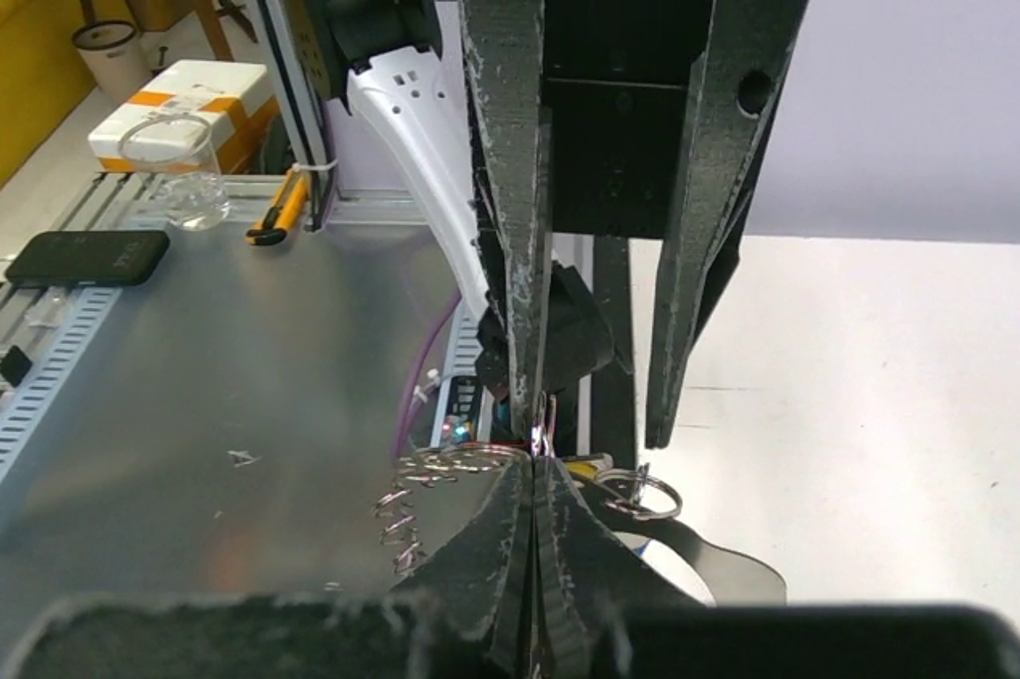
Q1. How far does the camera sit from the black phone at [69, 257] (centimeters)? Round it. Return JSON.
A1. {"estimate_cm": 70}

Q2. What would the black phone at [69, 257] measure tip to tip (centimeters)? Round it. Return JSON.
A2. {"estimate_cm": 16}

